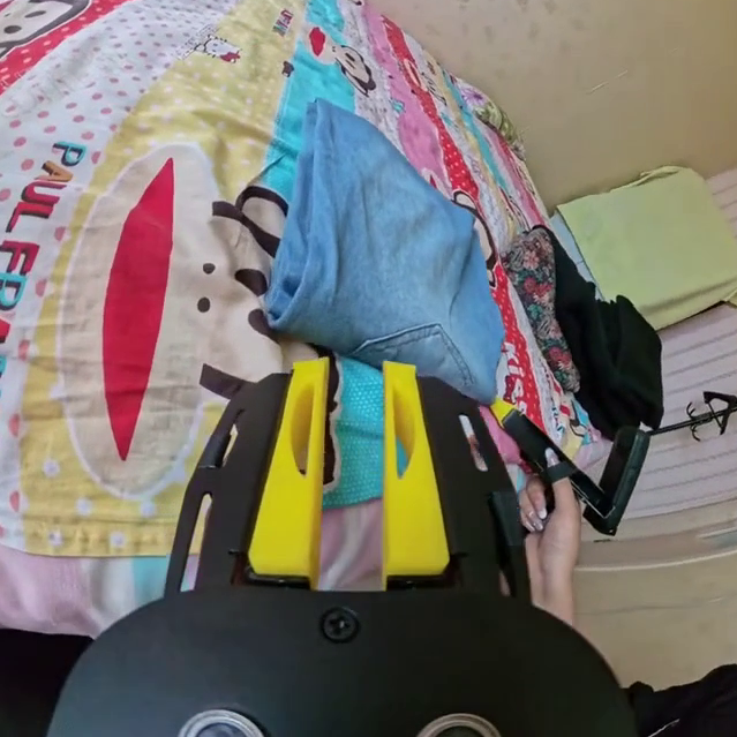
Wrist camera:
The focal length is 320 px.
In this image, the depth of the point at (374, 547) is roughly 236 mm.
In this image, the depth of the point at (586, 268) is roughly 2020 mm.
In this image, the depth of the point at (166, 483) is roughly 144 mm.
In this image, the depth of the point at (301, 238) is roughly 218 mm.
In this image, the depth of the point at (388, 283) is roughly 260 mm.
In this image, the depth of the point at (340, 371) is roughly 239 mm.
